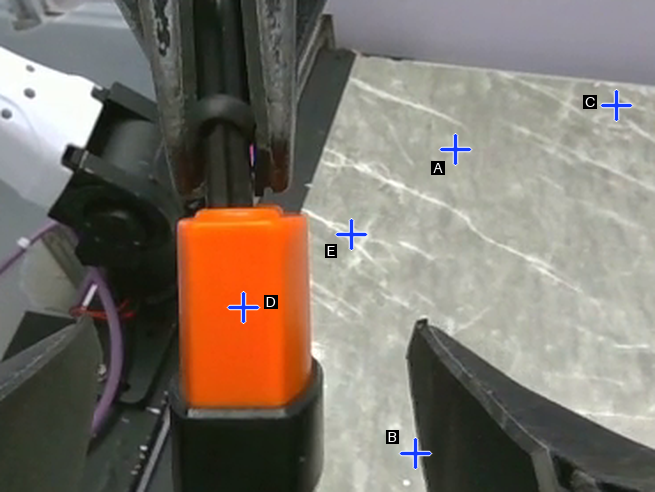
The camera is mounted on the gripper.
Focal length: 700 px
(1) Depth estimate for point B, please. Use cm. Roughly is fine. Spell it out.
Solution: Forty-two centimetres
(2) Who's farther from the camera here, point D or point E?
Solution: Point E
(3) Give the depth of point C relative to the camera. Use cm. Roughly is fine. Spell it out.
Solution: Fifty-seven centimetres
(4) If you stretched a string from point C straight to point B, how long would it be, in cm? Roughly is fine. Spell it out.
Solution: Thirty-three centimetres
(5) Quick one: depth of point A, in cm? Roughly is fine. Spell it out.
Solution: Fifty-five centimetres
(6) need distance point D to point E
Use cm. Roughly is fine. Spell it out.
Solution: Forty-two centimetres
